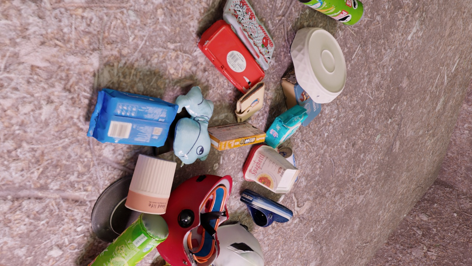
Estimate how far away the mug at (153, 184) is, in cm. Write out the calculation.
Opposite edges: (157, 157), (143, 213)
True size ≈ 11.8 cm
Size in pixels = √((157 − 143)² + (213 − 157)²) = 58 px
Focal length ≈ 340 px
Depth = focal length × true size / size in pixels = 340 × 11.8 / 58 = 69.2 cm
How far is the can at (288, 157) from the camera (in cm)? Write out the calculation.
Opposite edges: (278, 149), (296, 165)
True size ≈ 7.5 cm
Size in pixels = √((296 − 278)² + (165 − 149)²) = 24 px
Depth = focal length × true size / size in pixels = 340 × 7.5 / 24 = 106.2 cm
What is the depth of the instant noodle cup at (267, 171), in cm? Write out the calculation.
Opposite edges: (246, 159), (295, 180)
True size ≈ 15.2 cm
Size in pixels = √((295 − 246)² + (180 − 159)²) = 53 px
Depth = focal length × true size / size in pixels = 340 × 15.2 / 53 = 97.5 cm
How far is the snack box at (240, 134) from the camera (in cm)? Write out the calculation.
Opposite edges: (210, 142), (265, 132)
True size ≈ 13.4 cm
Size in pixels = √((265 − 210)² + (142 − 132)²) = 56 px
Depth = focal length × true size / size in pixels = 340 × 13.4 / 56 = 81.4 cm
